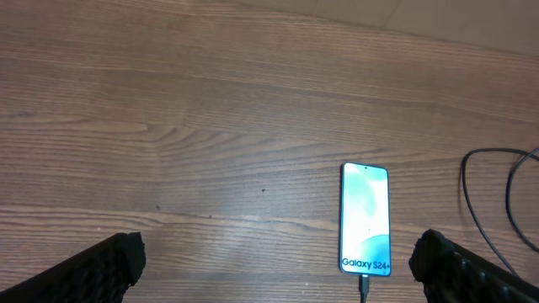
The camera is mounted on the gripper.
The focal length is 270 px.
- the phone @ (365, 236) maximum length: 15.6 centimetres.
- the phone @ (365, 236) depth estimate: 38.8 centimetres.
